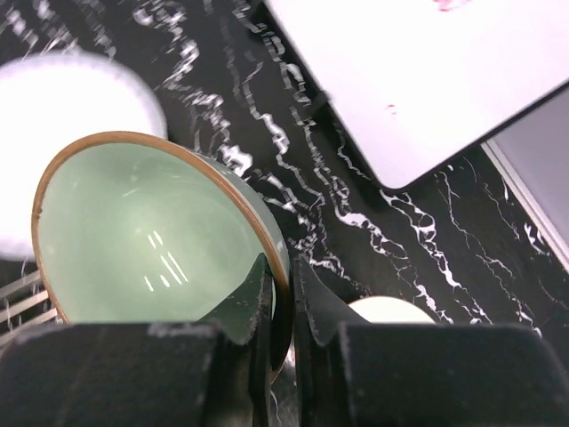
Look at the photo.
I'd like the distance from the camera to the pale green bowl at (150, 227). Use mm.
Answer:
About 171 mm.
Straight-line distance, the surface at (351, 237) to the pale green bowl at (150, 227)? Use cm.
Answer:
I get 23.5 cm.
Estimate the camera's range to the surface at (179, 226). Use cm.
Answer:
17.0 cm, roughly.
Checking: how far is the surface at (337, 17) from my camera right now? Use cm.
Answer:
Maybe 34.8 cm.
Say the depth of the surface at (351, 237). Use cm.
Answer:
36.3 cm, roughly.
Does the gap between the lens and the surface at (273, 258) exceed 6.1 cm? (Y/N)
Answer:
Y
